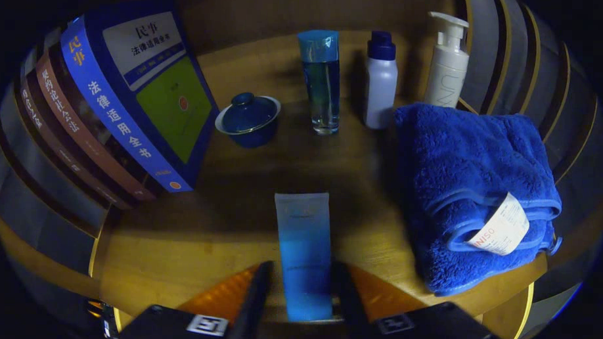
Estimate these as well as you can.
How far is the folded blue towel at pixel <469, 192> away from the wooden countertop at pixel <186, 245> (metres)? A rough figure will do. Return JSON.
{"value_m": 0.23}
I'm wondering how far point <227, 213> is from point <454, 289>. Report lengths in metres. A rough figure will do. Return JSON.
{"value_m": 0.21}
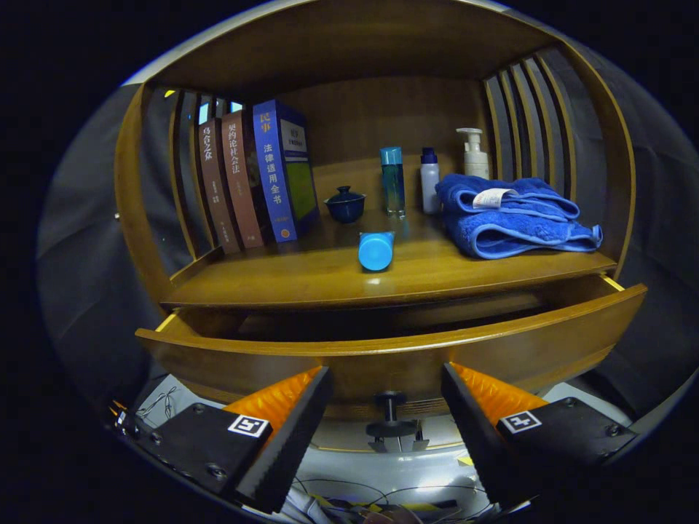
How far is the part-open brown wooden drawer at pixel <394, 356> away from point <477, 262> (metres)? A rough figure will do. Return JSON.
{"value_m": 0.13}
I'm wondering how far point <389, 268> is from point <528, 257>. Report lengths in metres. A rough figure will do. Return JSON.
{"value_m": 0.14}
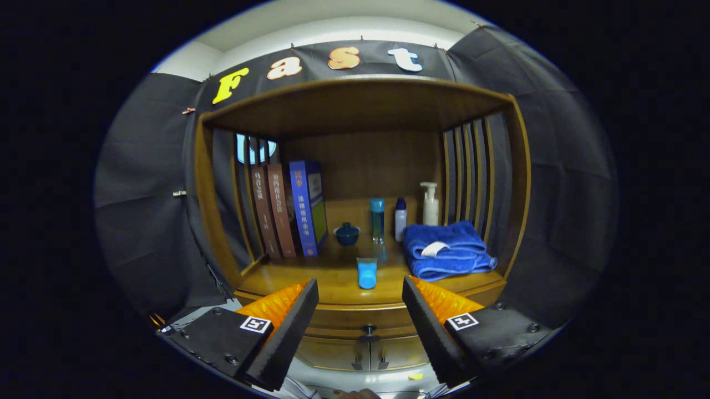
How far is the small dark blue lidded bowl at pixel <347, 233> away from the white pump dispenser at pixel <430, 204> (metres)? A rough figure will do. Return JSON.
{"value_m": 0.26}
I'm wondering how far the tall slim teal bottle at pixel <378, 222> is from the folded bright blue towel at pixel <446, 250>. Report lengths in metres. A rough figure will do. Return JSON.
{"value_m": 0.23}
